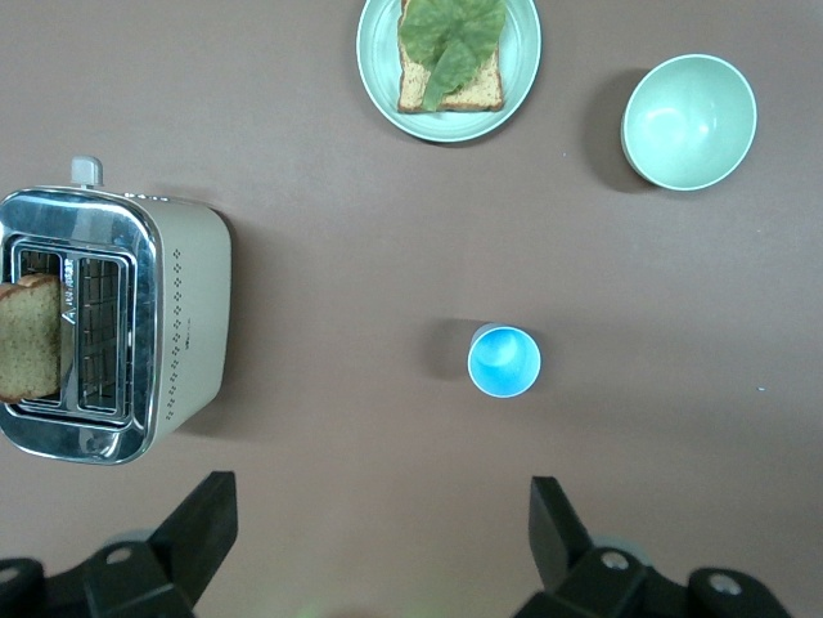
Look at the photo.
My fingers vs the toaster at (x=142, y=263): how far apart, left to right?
228 millimeters left
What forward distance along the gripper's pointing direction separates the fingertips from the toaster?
approx. 274 millimeters
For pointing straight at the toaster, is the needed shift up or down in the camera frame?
up
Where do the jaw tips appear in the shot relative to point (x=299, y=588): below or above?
above
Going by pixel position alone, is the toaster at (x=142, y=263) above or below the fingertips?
above
